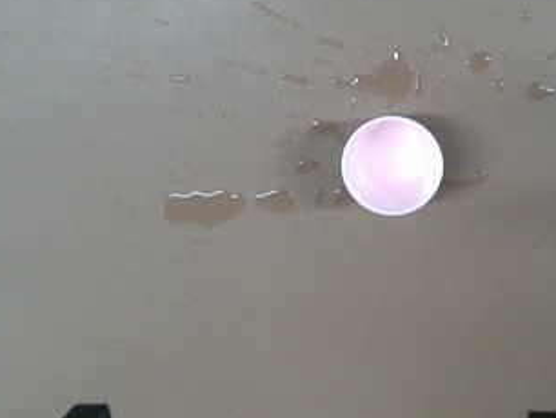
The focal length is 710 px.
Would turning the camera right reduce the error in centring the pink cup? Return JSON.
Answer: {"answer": "yes"}
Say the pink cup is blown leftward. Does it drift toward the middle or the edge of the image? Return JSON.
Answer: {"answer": "the middle"}
